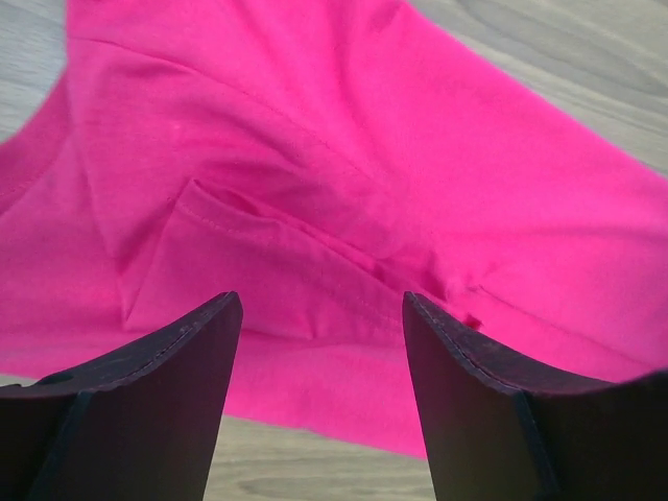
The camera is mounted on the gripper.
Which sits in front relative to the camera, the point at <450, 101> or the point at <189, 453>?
The point at <189, 453> is nearer.

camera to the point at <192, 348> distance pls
It's 102mm away.

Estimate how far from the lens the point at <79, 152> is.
Looks like 162mm.

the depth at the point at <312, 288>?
Roughly 203mm.

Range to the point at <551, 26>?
Looks like 213mm.

